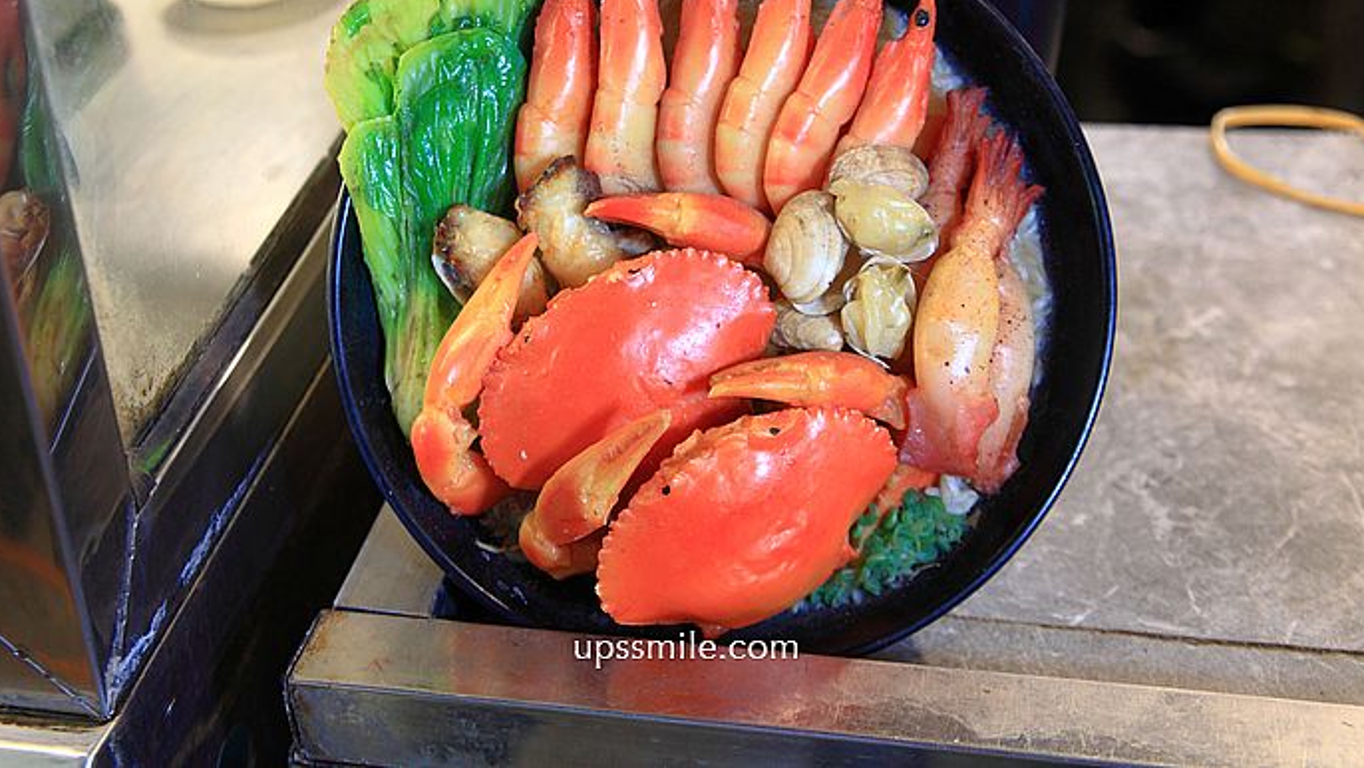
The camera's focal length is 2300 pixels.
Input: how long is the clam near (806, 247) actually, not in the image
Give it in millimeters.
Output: 31 millimetres
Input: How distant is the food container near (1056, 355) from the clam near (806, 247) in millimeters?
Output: 92 millimetres
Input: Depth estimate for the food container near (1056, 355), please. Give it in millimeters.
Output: 671 millimetres
